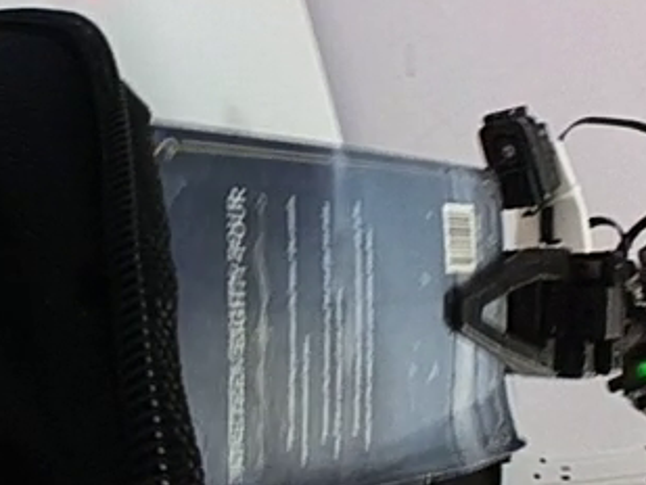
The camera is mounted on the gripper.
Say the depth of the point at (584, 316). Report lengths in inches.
About 14 inches

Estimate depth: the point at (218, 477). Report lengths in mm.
About 222 millimeters

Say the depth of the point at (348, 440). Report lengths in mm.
About 264 millimeters

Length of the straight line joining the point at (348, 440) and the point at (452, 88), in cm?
About 68 centimeters

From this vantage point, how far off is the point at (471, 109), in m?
About 0.87 meters

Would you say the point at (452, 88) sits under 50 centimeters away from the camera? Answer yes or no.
No

